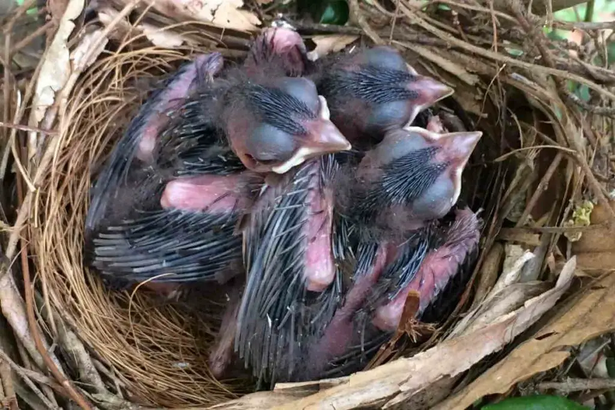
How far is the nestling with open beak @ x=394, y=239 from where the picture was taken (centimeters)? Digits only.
19.1
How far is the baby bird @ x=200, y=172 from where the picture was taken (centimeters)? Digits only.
19.8
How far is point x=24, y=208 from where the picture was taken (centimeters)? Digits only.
19.0
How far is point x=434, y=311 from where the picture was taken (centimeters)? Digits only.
19.1
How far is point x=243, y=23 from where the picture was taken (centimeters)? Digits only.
21.3
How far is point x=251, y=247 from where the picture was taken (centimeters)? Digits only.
18.7
